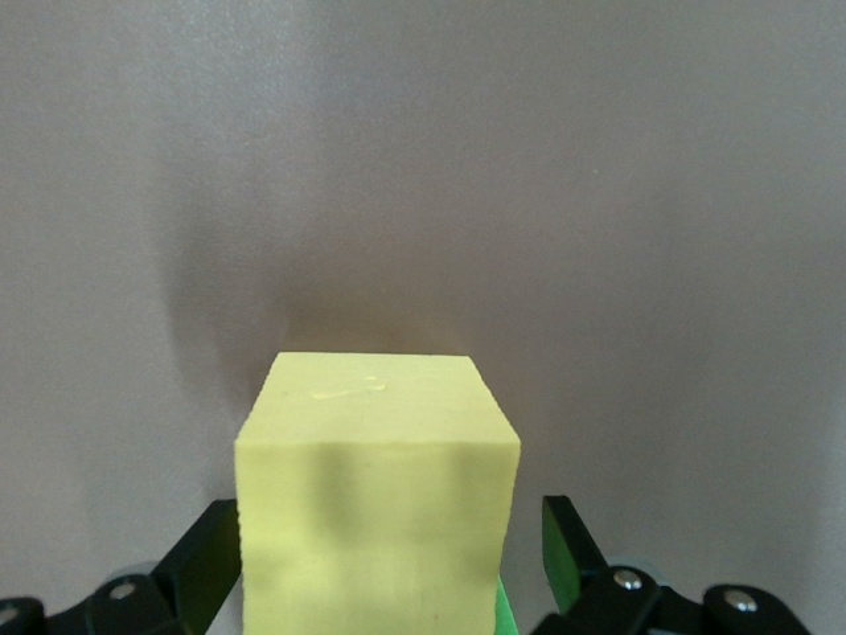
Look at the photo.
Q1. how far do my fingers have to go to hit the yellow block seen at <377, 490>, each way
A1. left by 0 cm / up by 3 cm / back by 5 cm

